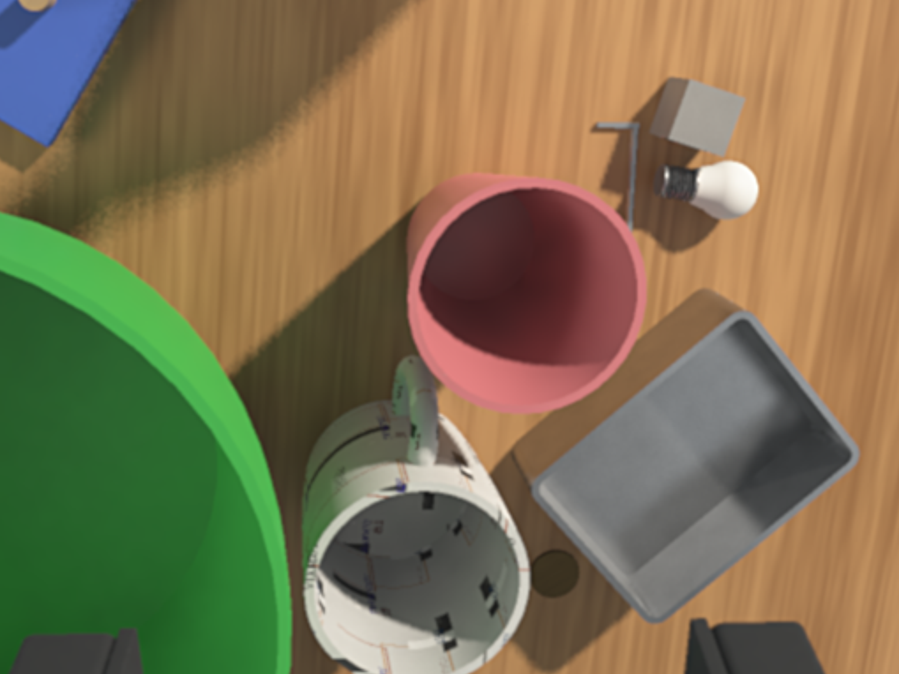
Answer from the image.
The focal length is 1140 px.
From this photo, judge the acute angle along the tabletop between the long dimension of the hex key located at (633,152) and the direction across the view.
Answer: 89 deg
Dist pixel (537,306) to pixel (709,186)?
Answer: 8.5 cm
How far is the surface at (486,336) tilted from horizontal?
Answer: 83 deg
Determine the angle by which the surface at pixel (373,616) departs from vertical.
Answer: 1 deg
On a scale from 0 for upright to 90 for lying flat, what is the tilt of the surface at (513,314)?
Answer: 7 deg
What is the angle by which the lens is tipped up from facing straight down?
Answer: 18 deg
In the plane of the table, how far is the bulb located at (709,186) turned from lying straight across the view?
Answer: 10 deg
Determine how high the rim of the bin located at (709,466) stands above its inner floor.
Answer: 3.7 cm
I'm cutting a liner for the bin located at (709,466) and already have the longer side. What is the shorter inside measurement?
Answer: 8.1 cm
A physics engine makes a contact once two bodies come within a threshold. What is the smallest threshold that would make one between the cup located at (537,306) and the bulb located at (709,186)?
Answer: 4.5 cm
